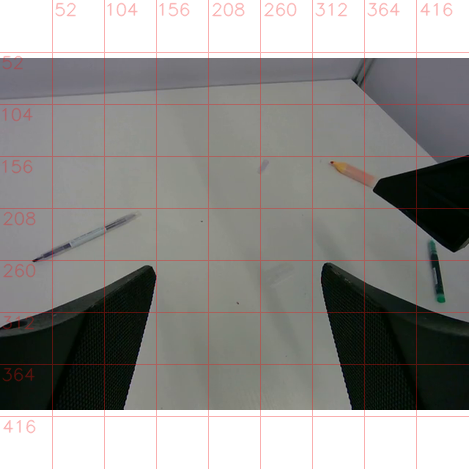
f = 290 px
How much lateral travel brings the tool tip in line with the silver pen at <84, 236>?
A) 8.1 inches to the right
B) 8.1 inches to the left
B)
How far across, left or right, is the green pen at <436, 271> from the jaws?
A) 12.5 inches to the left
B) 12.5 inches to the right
B)
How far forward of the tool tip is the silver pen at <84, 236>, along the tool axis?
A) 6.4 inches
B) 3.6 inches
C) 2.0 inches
A)
